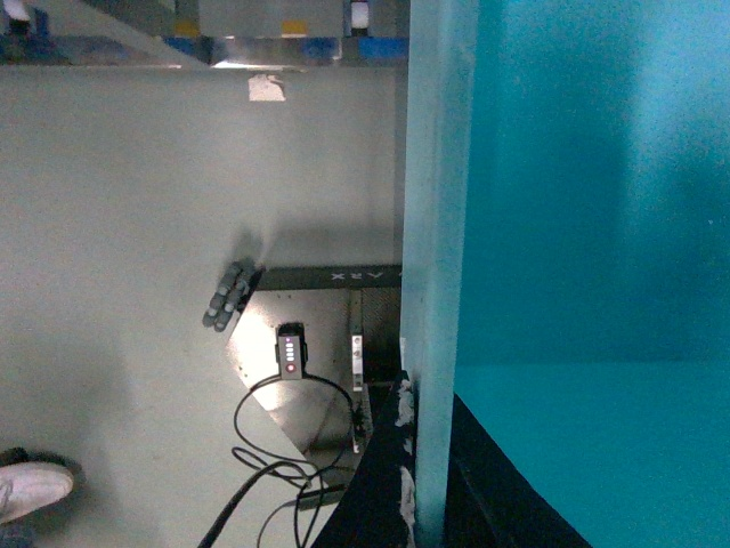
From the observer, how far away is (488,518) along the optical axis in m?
0.062

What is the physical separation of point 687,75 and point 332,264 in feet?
2.825

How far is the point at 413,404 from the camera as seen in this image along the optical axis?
0.079 m

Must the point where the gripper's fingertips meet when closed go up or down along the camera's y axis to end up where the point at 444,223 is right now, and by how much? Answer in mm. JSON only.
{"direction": "up", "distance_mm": 31}

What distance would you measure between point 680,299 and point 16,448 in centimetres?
138.5

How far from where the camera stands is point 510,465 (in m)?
0.068

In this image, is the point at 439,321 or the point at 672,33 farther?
the point at 672,33

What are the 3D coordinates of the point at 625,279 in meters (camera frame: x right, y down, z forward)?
(0.106, -0.002, 0.190)

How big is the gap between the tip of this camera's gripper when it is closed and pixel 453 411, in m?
0.026

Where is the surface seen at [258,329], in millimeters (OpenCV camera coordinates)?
(-221, 88, 882)

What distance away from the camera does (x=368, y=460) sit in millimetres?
68

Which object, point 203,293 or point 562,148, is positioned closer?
point 562,148

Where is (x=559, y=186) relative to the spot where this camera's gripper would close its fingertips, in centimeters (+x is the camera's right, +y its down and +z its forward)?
(6.2, -6.0, 7.3)

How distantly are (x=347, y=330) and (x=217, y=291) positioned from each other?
10.70 inches

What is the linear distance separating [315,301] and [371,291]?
0.108 metres

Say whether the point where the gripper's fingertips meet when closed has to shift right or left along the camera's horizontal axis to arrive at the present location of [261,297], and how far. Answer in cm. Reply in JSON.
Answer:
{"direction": "left", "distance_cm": 21.9}

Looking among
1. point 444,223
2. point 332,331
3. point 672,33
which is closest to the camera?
point 444,223

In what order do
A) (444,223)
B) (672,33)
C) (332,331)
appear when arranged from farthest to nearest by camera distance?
(332,331) > (672,33) > (444,223)

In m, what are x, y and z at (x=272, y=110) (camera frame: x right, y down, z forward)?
(-0.201, -0.346, 0.908)

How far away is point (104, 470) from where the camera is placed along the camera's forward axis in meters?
1.129

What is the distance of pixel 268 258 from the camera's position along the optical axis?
995 millimetres

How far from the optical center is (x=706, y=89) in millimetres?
174

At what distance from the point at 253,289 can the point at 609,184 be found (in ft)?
2.760

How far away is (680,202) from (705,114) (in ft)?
0.114

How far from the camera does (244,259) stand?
990 mm

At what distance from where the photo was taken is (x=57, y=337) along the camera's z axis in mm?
1014
